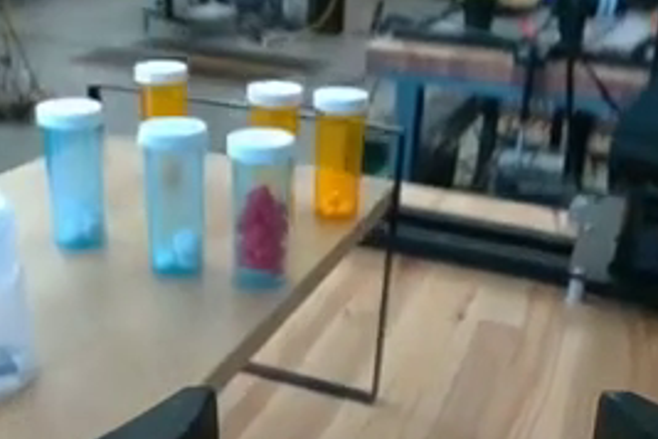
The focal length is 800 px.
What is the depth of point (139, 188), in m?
0.424
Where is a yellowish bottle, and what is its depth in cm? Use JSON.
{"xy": [336, 99], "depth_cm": 38.2}
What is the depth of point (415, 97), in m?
1.729
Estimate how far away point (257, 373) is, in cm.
53.8
